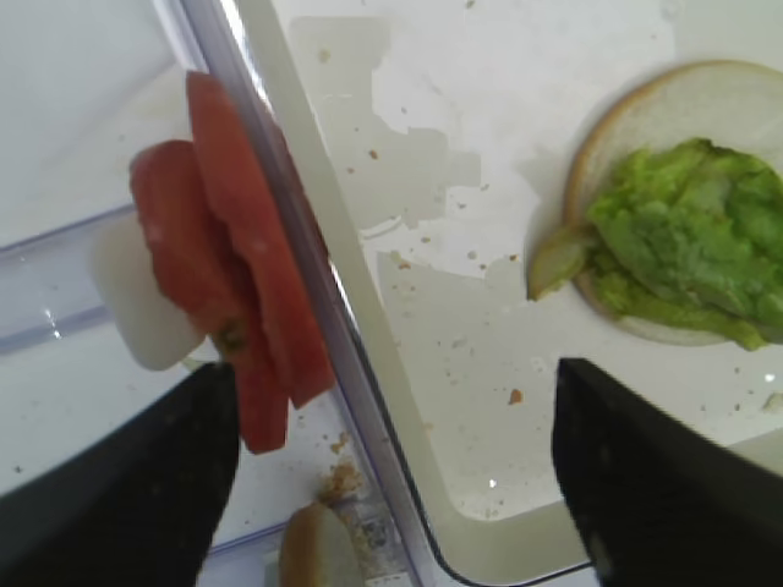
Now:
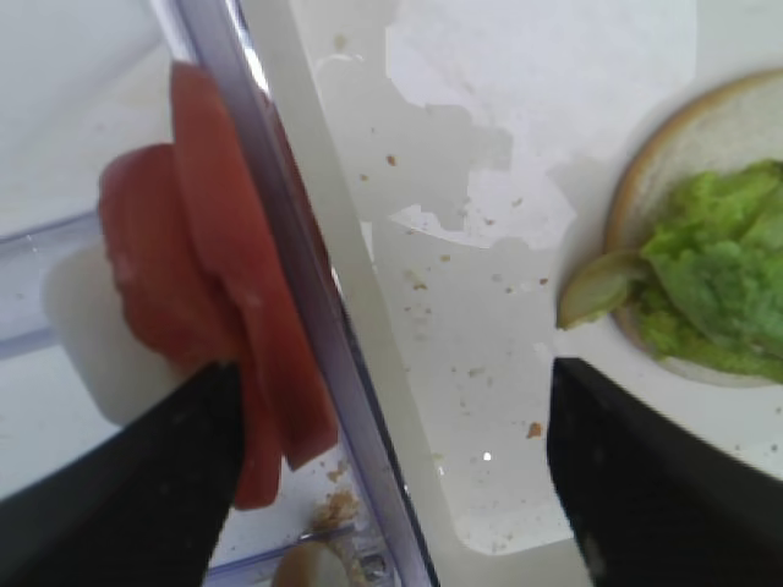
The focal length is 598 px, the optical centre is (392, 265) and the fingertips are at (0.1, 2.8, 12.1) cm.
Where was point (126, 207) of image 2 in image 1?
[153, 183]
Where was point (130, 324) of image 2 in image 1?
[157, 279]
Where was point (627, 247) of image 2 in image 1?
[580, 219]
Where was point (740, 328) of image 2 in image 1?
[676, 277]
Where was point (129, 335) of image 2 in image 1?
[156, 291]
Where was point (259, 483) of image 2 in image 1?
[269, 426]
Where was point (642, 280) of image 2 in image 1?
[595, 247]
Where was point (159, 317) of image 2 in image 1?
[181, 271]
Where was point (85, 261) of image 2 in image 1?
[119, 229]
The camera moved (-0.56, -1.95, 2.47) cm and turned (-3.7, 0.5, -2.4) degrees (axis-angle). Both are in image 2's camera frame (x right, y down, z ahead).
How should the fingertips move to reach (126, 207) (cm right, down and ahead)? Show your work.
Same point in image 1: (153, 183)
Lens distortion: small
Corrected for the turn = (153, 183) rotated by (3.7, -0.5, 2.4) degrees = (149, 133)
Disparity in y = 133 - 207 = -74 px
Pixels from centre = 133 - 265 = -132 px
Depth = (focal length * move down - pixels from centre * move ahead) / disparity = (598 * (-1.95) - (-132) * 2.47) / (-74) = (-1166.1 - (-326.04)) / (-74) = -840.06 / (-74) = 11.4 cm
Right of the camera = (x - centre x) * depth / focal length = (126 - 392) * 11.4 / 598 = -5.1 cm
Down from the camera = (y - centre y) * depth / focal length = (207 - 265) * 11.4 / 598 = -1.1 cm
Offset = (right, down, depth) - fingertips = (-5.1, -1.1, 11.4) - (0.1, 2.8, 12.1) = (-5.2, -3.9, -0.7) cm
Would the fingertips close on that exact spot? no
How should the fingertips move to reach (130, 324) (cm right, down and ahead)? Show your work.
Same point in image 1: (157, 279)
Lens distortion: small
Corrected for the turn = (157, 279) rotated by (3.7, -0.5, 2.4) degrees = (151, 230)
Disparity in y = 230 - 324 = -94 px
Pixels from centre = 230 - 265 = -35 px
Depth = (focal length * move down - pixels from centre * move ahead) / disparity = (598 * (-1.95) - (-35) * 2.47) / (-94) = (-1166.1 - (-86.45)) / (-94) = -1079.65 / (-94) = 11.5 cm
Right of the camera = (x - centre x) * depth / focal length = (130 - 392) * 11.5 / 598 = -5.0 cm
Down from the camera = (y - centre y) * depth / focal length = (324 - 265) * 11.5 / 598 = 1.1 cm
Offset = (right, down, depth) - fingertips = (-5.0, 1.1, 11.5) - (0.1, 2.8, 12.1) = (-5.1, -1.7, -0.6) cm
Would the fingertips close on that exact spot? no
